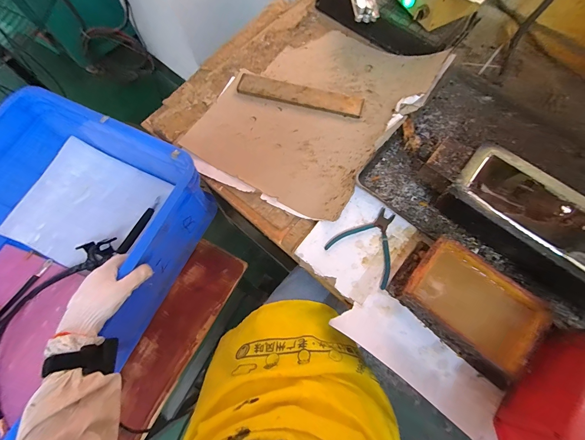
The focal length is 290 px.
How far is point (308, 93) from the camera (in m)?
0.692
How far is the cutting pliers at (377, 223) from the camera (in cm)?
56.0
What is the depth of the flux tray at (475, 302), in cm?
48.9
